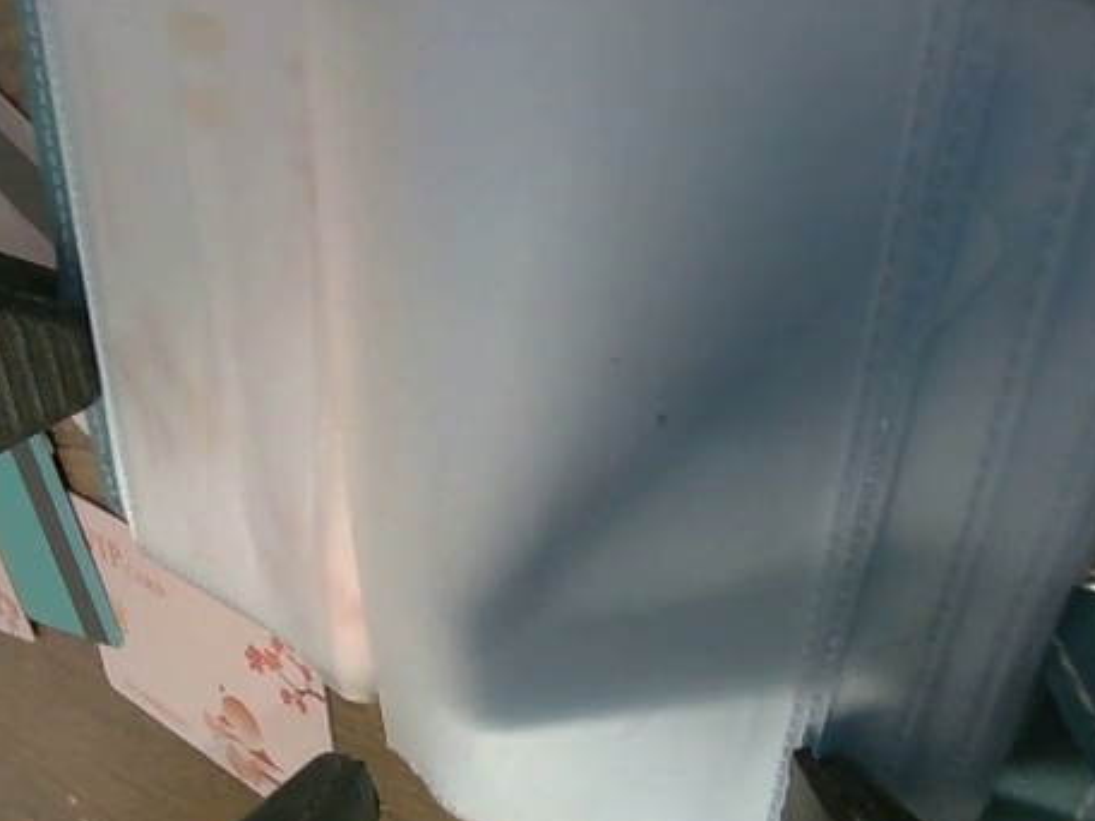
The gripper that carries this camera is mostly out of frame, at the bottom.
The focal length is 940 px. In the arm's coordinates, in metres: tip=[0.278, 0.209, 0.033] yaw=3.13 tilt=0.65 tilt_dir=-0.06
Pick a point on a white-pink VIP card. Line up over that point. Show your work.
White-pink VIP card: at (200, 666)
Where the gripper would land: (640, 756)
Error right in the picture: about -0.113 m
Error up in the picture: about -0.041 m (measured parallel to the ground, though from here the point appears above the landing spot)
Picture right, in the arm's axes = (cos(yaw), sin(yaw)) = (cos(3.13), sin(3.13)) = (-1.000, 0.012)
Picture up, in the arm's axes = (-sin(yaw), cos(yaw)) = (-0.012, -1.000)
Move = error right * picture right + error up * picture up = -0.113 * (-1.000, 0.012) + (-0.041) * (-0.012, -1.000) = (0.113, 0.040) m
Target = tip + move = (0.278, 0.209) + (0.113, 0.040) = (0.391, 0.249) m
Distance to move = sqrt(0.113^2 + 0.040^2) = 0.120 m
Lined up before moving (within 0.02 m)? 0.120 >= 0.02, so no
